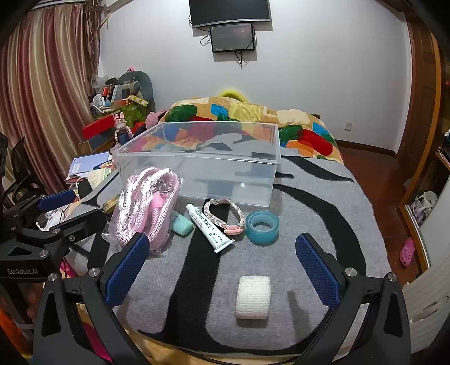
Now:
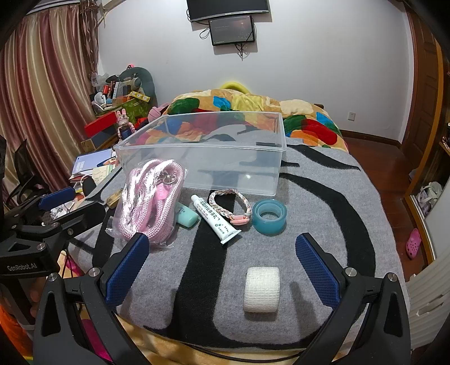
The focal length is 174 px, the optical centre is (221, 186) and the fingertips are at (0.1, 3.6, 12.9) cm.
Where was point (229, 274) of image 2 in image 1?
[222, 282]
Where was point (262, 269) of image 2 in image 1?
[253, 278]
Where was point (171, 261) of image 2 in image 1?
[166, 268]
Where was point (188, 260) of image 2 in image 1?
[182, 267]
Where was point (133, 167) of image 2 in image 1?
[130, 174]
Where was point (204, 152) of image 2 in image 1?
[200, 161]
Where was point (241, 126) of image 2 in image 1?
[237, 136]
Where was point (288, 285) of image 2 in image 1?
[279, 294]
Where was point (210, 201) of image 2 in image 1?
[205, 210]
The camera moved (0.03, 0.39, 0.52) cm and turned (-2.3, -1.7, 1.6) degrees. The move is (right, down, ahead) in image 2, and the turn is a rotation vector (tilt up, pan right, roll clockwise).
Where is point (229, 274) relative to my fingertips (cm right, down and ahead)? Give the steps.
Match in image 1: (222, 282)
Lens distortion: too large to triangulate
Depth by eye: about 14.9 cm
Right of the camera: about 0.8 cm
Down from the camera: about 8.3 cm
From the fingertips = (right, down, depth) - fingertips = (0.8, 8.3, 14.9) - (0.1, 3.6, 12.9) = (0.7, 4.7, 2.0) cm
Between the fingers? no
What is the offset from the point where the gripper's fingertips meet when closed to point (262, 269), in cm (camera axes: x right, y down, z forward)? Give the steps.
Match in image 1: (253, 278)
Lens distortion: too large to triangulate
Depth by eye: about 11.5 cm
Right of the camera: about 3.0 cm
Down from the camera: about 6.1 cm
From the fingertips = (right, down, depth) - fingertips = (3.0, 6.1, 11.5) - (0.1, 3.6, 12.9) = (2.9, 2.5, -1.4) cm
Between the fingers? no
